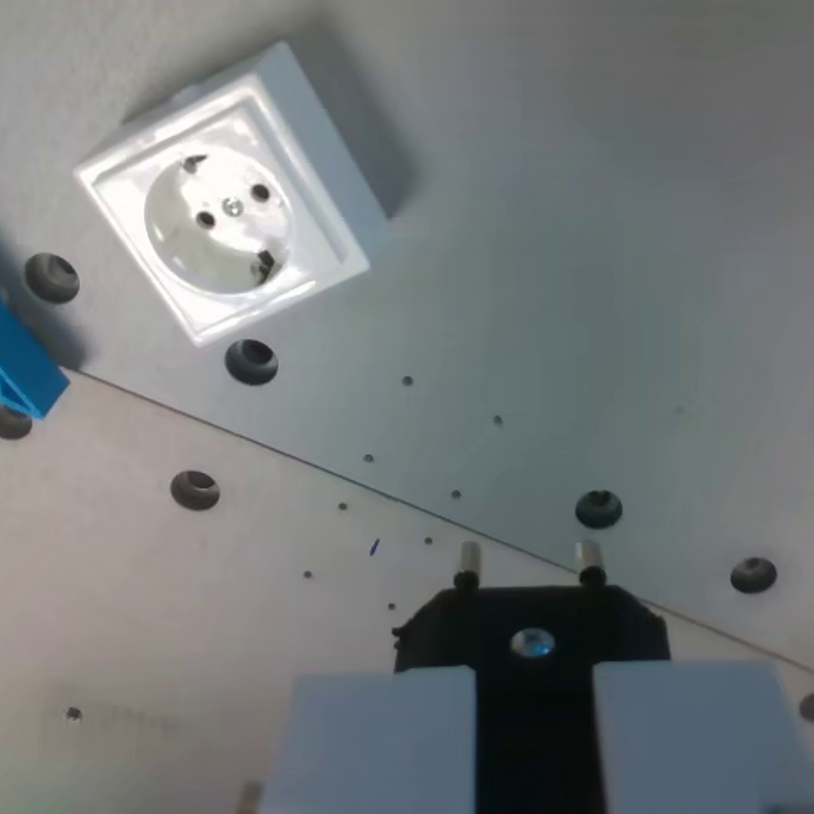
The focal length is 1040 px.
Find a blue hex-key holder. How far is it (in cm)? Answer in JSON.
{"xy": [9, 368], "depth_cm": 33.5}
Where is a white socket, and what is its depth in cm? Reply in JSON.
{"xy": [209, 185], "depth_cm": 30.0}
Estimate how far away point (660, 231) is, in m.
0.342
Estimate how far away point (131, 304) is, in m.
0.354
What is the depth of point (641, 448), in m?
0.381
